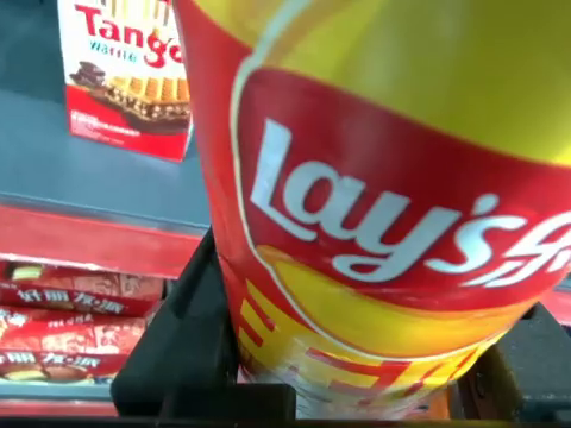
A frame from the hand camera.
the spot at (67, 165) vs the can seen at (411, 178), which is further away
Farther: the spot at (67, 165)

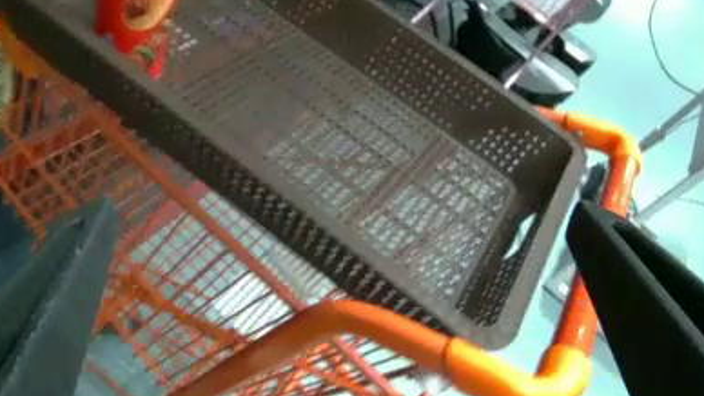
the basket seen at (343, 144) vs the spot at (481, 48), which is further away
Farther: the spot at (481, 48)

